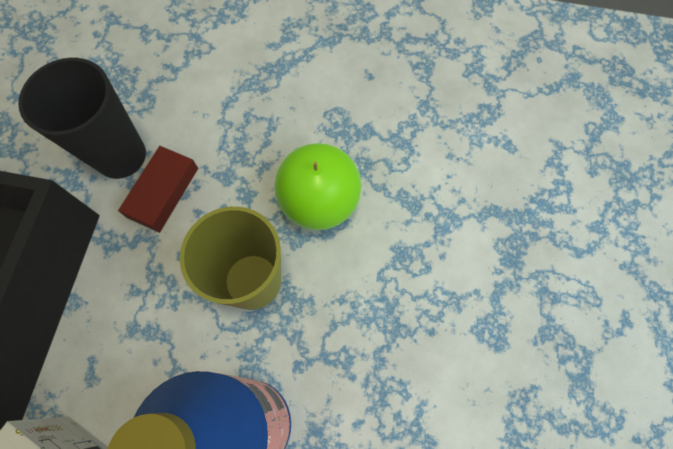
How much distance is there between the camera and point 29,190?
0.36m

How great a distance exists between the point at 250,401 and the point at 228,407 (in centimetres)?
1.7

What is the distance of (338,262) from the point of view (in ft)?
1.36

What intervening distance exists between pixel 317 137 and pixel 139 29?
0.22 metres

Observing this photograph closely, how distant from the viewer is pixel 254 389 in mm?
284

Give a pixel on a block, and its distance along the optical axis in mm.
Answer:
(158, 189), 420 mm

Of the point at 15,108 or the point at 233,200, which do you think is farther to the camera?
the point at 15,108

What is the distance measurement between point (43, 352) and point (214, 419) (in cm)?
24.8

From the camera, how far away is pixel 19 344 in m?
0.36

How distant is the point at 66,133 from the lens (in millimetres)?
350

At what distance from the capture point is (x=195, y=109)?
1.535ft

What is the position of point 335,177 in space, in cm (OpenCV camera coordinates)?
(-0.1, -3.6, 37.3)

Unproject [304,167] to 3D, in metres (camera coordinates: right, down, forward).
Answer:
(-0.024, -0.044, 0.374)

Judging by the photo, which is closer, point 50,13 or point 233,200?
point 233,200

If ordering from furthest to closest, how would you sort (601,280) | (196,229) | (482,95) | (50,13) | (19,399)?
1. (50,13)
2. (482,95)
3. (601,280)
4. (19,399)
5. (196,229)

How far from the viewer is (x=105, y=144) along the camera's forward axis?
1.261 feet

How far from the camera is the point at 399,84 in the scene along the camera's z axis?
0.47 meters

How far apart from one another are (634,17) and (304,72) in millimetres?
342
